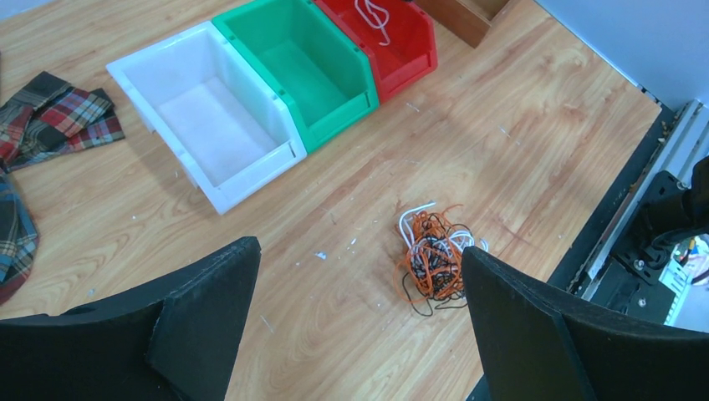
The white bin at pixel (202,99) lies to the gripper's left.
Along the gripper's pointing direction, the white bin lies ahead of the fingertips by 30.5 cm.
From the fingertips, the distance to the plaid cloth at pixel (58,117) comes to 42.9 cm.
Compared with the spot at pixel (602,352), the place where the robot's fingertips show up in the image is higher.
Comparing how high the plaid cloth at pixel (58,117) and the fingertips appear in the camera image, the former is higher.
